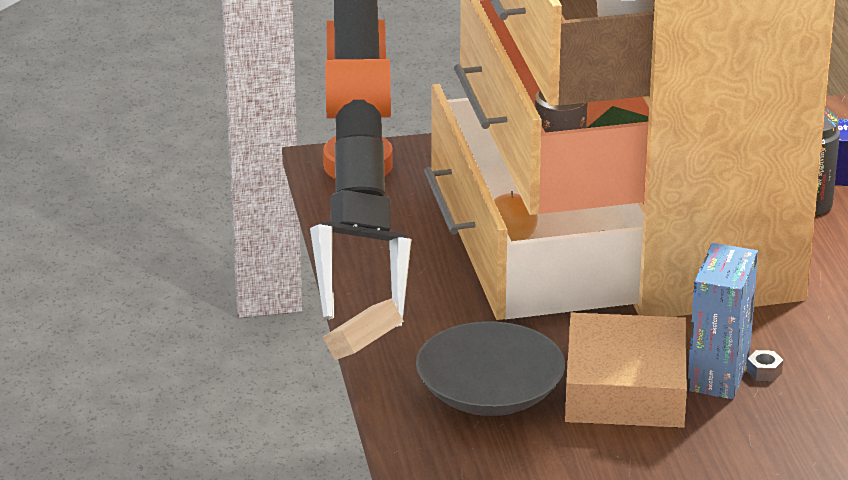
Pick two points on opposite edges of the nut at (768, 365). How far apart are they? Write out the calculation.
Physical size ≈ 4.3 cm
Edges: (747, 364), (782, 366)
Apparent size = √((782 − 747)² + (366 − 364)²) = 35 px
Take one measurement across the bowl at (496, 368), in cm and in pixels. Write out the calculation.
Physical size ≈ 18.1 cm
Edges: (417, 368), (564, 368)
Apparent size = 564 − 417 = 147 px
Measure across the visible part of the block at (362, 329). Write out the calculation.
Physical size ≈ 10.0 cm
Edges: (330, 350), (396, 308)
Apparent size = √((396 − 330)² + (350 − 308)²) = 78 px
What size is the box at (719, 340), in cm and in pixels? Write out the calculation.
Physical size ≈ 18.6 cm
Edges: (715, 395), (728, 245)
Apparent size = √((728 − 715)² + (395 − 245)²) = 151 px
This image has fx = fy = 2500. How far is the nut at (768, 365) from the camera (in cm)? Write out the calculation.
Depth = focal length × physical size ÷ apparent size = 2500 × 4.3 ÷ 35 = 307.1 cm
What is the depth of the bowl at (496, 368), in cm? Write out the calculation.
Depth = focal length × physical size ÷ apparent size = 2500 × 18.1 ÷ 147 = 307.8 cm
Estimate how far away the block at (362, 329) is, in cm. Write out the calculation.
Depth = focal length × physical size ÷ apparent size = 2500 × 10.0 ÷ 78 = 320.5 cm
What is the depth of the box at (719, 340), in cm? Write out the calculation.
Depth = focal length × physical size ÷ apparent size = 2500 × 18.6 ÷ 151 = 307.9 cm
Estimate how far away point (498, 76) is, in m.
3.239
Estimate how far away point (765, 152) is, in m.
3.153
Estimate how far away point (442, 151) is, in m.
3.456
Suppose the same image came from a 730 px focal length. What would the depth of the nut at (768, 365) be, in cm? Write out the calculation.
Depth = focal length × physical size ÷ apparent size = 730 × 4.3 ÷ 35 = 89.7 cm
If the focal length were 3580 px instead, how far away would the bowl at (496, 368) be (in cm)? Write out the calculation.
Depth = focal length × physical size ÷ apparent size = 3580 × 18.1 ÷ 147 = 440.8 cm
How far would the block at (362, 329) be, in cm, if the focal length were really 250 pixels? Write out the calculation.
Depth = focal length × physical size ÷ apparent size = 250 × 10.0 ÷ 78 = 32.1 cm
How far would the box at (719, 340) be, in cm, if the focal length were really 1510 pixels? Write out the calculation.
Depth = focal length × physical size ÷ apparent size = 1510 × 18.6 ÷ 151 = 186.0 cm
